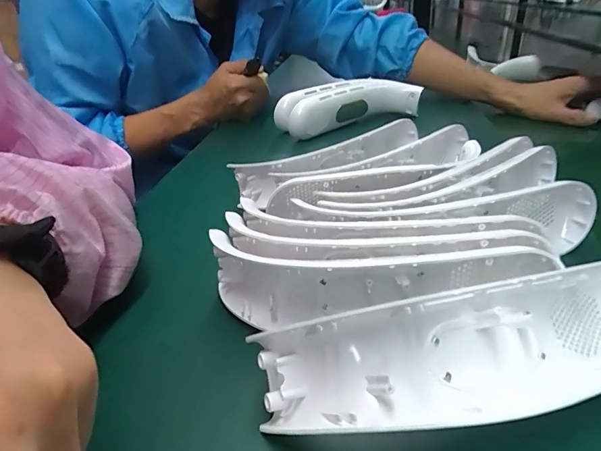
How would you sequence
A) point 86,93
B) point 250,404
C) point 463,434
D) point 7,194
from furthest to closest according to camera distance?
point 86,93, point 250,404, point 7,194, point 463,434

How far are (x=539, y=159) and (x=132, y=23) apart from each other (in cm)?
55.7

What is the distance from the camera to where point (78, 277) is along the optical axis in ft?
0.705

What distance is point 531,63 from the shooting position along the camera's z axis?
66.6 centimetres

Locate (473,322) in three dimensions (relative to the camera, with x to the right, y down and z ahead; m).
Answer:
(0.077, 0.043, 0.178)

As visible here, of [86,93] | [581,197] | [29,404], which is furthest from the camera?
[86,93]

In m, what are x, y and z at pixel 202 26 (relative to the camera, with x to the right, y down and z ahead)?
(-0.158, -0.319, 0.642)

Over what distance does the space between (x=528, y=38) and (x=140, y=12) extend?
124.9 cm

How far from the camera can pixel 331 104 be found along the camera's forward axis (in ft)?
1.770

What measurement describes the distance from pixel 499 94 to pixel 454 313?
20.16 inches

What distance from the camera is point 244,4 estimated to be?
681mm

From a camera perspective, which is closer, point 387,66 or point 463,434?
point 463,434

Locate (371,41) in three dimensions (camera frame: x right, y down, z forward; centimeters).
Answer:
(12.4, -31.9, 69.4)

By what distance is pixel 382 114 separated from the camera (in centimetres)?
60.4

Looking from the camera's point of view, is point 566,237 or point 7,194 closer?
point 7,194

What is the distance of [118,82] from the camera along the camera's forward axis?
610mm

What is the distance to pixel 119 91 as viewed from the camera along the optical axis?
0.622 m

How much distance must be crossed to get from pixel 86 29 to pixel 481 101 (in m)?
0.579

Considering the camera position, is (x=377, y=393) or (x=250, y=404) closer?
(x=377, y=393)

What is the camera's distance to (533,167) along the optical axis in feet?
1.027

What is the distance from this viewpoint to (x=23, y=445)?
0.113 meters

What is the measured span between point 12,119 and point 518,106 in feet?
1.927

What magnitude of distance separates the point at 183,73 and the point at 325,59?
0.888 feet
